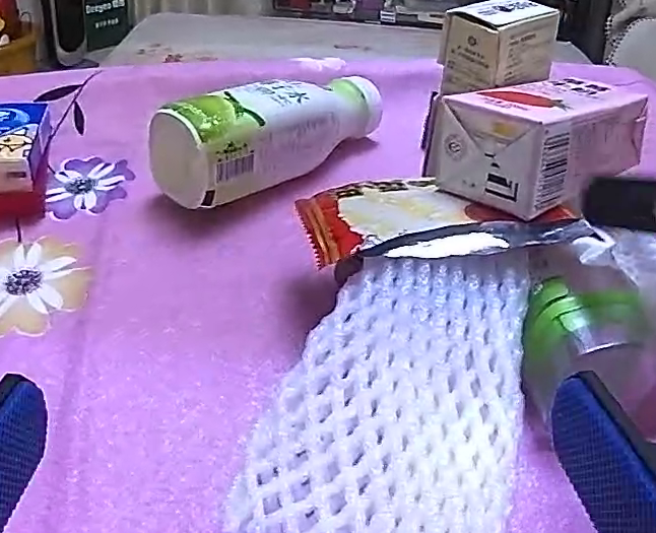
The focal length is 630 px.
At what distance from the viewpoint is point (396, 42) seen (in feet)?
7.102

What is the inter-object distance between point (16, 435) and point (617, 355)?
19.2 centimetres

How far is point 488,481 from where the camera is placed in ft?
0.605

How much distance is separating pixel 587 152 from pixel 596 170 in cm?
1.3

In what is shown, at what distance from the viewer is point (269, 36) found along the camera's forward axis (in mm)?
2169

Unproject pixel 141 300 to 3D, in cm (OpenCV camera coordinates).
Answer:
(-8.3, 1.6, 27.2)

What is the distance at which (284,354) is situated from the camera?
0.830ft

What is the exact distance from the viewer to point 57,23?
2.111 meters

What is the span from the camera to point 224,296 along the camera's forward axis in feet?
0.908

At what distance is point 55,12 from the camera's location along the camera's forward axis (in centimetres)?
208.4

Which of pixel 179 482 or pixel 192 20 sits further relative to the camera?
pixel 192 20

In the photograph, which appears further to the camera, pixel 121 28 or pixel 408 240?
pixel 121 28

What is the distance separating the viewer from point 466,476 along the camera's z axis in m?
0.183

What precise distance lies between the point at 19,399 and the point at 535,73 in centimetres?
27.6

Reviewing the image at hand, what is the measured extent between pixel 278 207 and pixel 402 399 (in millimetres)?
164

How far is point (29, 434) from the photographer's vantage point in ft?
0.334

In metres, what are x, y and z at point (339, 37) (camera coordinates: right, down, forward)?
(0.049, -0.835, 2.177)

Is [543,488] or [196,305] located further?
[196,305]

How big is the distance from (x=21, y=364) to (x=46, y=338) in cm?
1.8

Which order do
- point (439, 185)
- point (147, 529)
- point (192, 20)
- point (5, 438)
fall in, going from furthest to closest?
point (192, 20) → point (439, 185) → point (147, 529) → point (5, 438)

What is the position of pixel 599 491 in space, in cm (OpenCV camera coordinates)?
(4.6, 3.9, 9.4)

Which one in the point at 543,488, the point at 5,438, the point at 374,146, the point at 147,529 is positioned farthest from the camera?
the point at 374,146

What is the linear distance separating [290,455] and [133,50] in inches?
83.78
